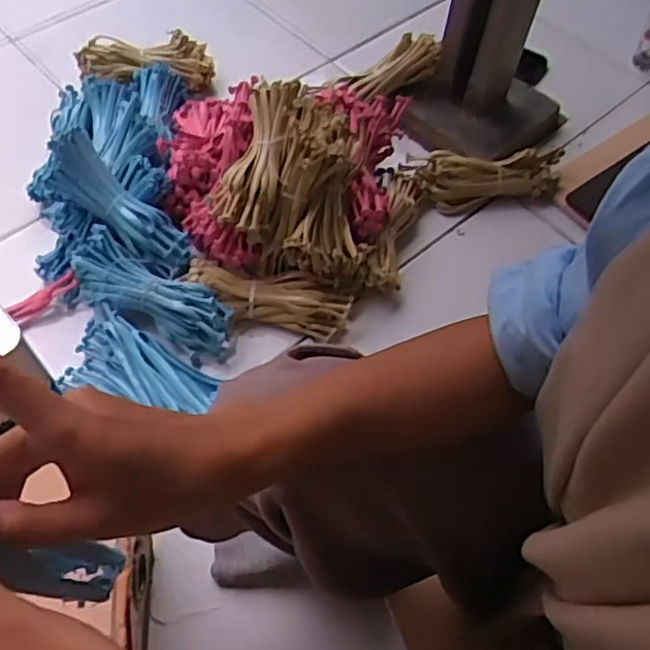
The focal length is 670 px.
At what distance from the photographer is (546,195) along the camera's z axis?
38.11 inches

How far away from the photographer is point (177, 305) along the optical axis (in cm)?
81.4

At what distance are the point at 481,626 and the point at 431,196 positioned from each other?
2.022ft

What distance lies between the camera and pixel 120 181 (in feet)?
2.887

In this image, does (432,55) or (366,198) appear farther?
(432,55)

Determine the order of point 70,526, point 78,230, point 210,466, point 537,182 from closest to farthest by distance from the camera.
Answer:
1. point 70,526
2. point 210,466
3. point 78,230
4. point 537,182

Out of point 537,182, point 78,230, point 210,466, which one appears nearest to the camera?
point 210,466

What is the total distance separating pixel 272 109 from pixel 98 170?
0.777 feet

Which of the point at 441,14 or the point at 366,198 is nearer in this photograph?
the point at 366,198

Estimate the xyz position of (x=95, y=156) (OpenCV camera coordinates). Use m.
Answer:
(-0.296, -0.218, 0.871)

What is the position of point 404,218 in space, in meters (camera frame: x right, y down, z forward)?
(0.110, -0.148, 0.932)

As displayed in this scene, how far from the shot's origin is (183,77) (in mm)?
1057

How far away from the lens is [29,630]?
226 millimetres

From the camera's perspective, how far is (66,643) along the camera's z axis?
8.93 inches

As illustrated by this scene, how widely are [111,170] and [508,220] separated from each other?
0.552 meters

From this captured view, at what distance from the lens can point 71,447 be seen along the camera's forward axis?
0.252 m

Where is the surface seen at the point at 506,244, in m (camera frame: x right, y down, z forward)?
(0.257, -0.115, 0.958)

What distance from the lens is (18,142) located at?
3.998ft

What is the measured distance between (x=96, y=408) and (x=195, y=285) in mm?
584

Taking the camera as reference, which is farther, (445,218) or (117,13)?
(117,13)

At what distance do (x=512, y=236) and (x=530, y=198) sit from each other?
0.207 ft

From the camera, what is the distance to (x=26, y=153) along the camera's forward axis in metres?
1.240

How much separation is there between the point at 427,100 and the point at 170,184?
0.410 meters
